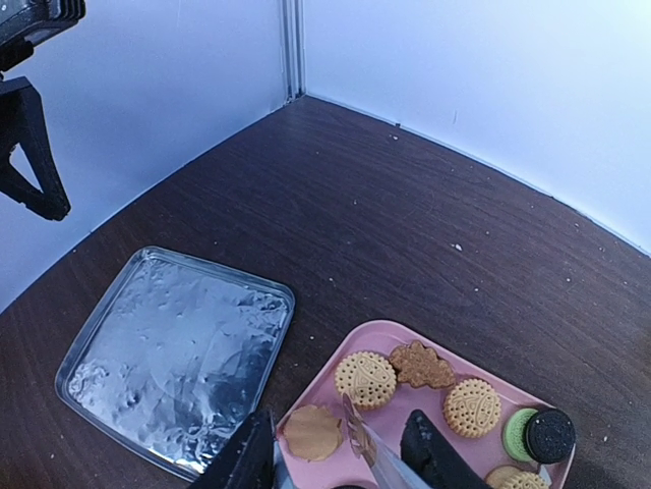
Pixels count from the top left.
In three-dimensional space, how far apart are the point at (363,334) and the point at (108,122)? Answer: About 403 mm, straight-line.
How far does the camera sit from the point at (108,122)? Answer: Maybe 368 mm.
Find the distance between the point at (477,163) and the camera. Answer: 457 mm, roughly.
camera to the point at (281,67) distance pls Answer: Around 577 mm.
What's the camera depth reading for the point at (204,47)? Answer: 432 mm.
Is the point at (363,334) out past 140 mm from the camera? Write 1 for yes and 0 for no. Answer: 1
